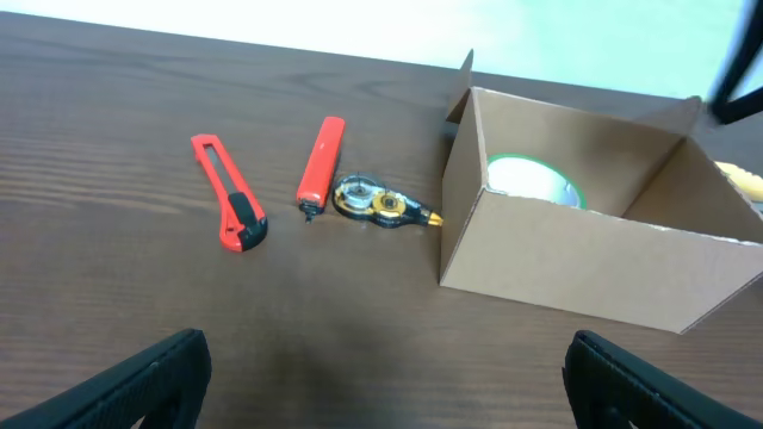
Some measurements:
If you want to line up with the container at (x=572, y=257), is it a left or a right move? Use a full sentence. Measured against the claw, the container at (x=572, y=257) lies right.
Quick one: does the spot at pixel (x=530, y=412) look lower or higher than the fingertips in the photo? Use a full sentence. In the photo, the spot at pixel (x=530, y=412) appears lower than the fingertips.
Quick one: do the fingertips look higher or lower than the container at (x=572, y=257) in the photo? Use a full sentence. The fingertips are lower in the photo.
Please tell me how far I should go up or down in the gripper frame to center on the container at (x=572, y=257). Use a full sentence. The up/down move of the end effector in its own frame that lines it up with the container at (x=572, y=257) is 2.5 inches down.
